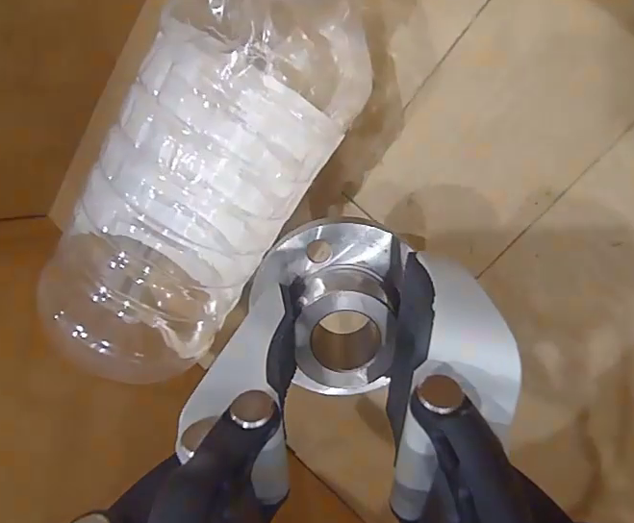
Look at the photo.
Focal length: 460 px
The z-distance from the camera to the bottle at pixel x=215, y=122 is 15.2 centimeters.
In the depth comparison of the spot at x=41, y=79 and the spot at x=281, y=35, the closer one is the spot at x=281, y=35.
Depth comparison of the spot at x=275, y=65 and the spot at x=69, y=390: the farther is the spot at x=69, y=390.
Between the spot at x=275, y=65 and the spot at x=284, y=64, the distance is 0.3 centimeters.
